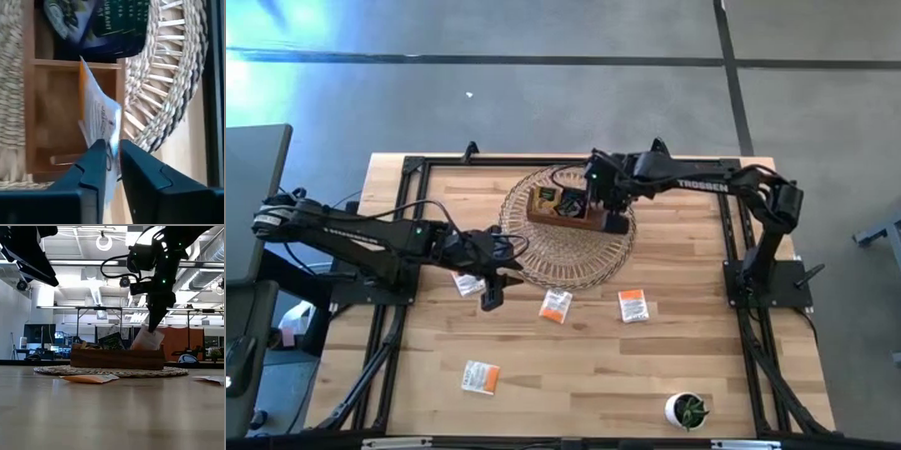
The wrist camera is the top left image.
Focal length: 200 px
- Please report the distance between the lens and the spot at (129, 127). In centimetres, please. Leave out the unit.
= 22.8
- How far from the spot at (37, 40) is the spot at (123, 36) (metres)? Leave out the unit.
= 0.064
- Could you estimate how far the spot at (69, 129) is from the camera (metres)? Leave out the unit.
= 0.178
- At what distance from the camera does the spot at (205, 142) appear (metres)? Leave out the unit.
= 0.274
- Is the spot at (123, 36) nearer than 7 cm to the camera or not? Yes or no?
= no
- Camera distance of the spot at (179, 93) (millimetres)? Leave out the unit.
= 246
